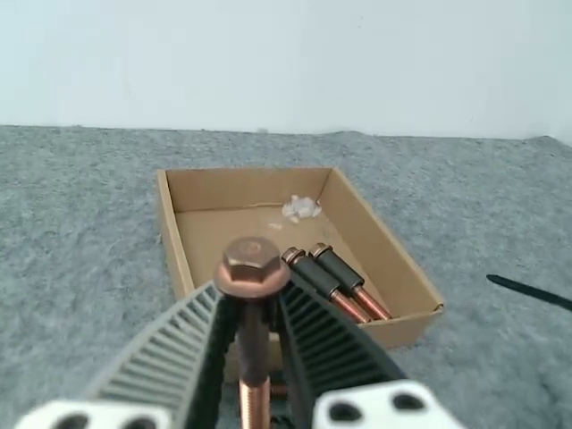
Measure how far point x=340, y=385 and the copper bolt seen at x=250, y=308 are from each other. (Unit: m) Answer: They're about 0.039 m apart.
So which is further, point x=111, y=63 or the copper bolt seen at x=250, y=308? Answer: That's point x=111, y=63.
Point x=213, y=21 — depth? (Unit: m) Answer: Looks like 0.355 m.
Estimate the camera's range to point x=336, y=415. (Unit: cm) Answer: Roughly 7.2 cm from the viewpoint.
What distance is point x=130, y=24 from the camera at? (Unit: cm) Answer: Close to 33.7 cm.
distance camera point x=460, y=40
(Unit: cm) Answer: 44.5 cm from the camera.
